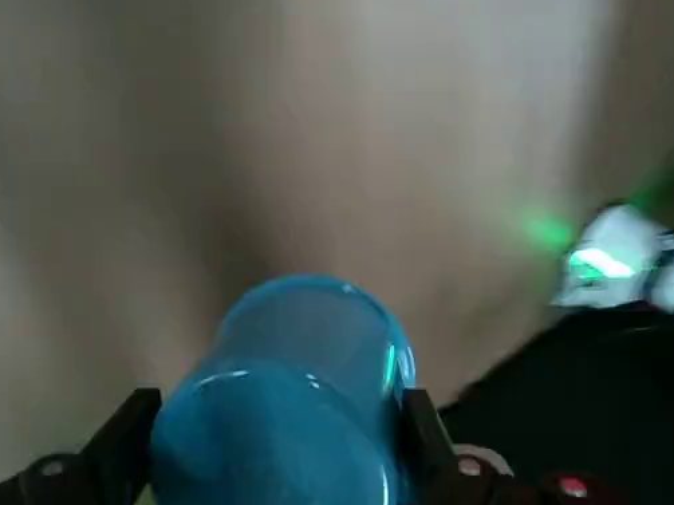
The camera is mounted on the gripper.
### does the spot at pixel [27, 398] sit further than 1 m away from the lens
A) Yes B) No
B

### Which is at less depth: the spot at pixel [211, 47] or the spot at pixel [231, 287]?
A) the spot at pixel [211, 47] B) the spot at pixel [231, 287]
A

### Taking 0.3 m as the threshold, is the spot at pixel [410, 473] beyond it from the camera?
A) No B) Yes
A

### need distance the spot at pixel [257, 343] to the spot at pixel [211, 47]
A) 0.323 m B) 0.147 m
A

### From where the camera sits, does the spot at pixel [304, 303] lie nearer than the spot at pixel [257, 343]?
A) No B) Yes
A

